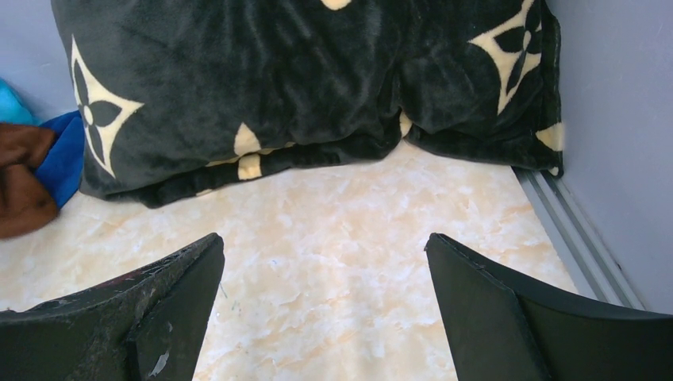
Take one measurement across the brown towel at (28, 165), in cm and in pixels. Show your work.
Real span ≈ 16.2 cm
Edge pixels: (28, 126), (28, 232)
Span in pixels = 232 − 126 = 106 px
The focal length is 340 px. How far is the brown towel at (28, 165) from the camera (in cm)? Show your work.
Depth = focal length × real span ÷ span in pixels = 340 × 16.2 ÷ 106 = 52.0 cm
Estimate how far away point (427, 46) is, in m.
0.373
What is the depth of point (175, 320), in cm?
10.2
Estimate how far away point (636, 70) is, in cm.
33.1
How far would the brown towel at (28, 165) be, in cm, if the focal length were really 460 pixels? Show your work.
Depth = focal length × real span ÷ span in pixels = 460 × 16.2 ÷ 106 = 70.3 cm
